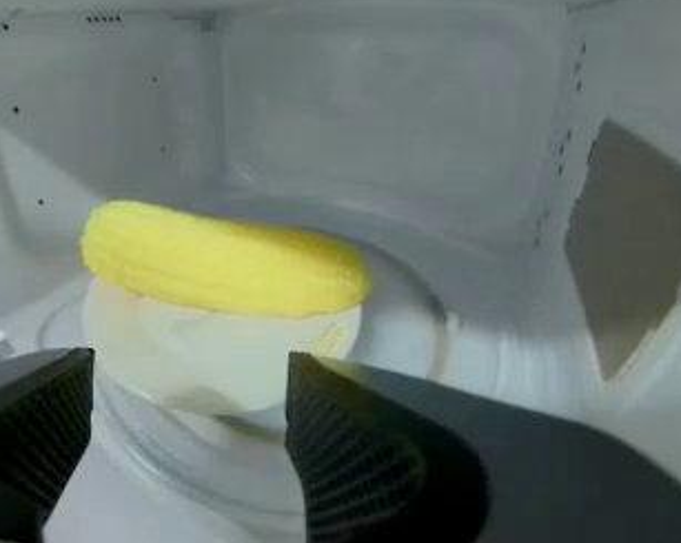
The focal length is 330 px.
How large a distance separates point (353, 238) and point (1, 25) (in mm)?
285

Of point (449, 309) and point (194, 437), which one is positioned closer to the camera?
point (194, 437)

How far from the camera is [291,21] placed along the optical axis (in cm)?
23.9

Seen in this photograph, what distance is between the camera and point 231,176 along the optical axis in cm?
35.2

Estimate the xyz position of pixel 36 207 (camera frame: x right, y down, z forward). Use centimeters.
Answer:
(-18.4, -3.3, 14.7)

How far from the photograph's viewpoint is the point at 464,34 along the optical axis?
0.220 meters

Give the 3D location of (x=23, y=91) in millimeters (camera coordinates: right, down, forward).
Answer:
(-172, -98, 112)

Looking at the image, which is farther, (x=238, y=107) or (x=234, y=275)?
(x=238, y=107)

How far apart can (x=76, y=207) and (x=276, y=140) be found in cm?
20.1

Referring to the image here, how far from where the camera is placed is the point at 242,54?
10.49 inches

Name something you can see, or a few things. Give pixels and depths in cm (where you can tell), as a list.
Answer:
- white dish (191,357)
- yellow corn (222,262): 15.7 cm

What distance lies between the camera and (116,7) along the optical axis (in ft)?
0.455

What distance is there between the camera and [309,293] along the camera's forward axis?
17.8 centimetres

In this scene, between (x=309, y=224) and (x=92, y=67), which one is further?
(x=309, y=224)

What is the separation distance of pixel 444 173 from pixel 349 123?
0.089 meters

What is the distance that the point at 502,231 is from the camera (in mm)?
277

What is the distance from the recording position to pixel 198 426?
14.6cm

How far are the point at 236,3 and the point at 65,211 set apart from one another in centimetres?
21.8
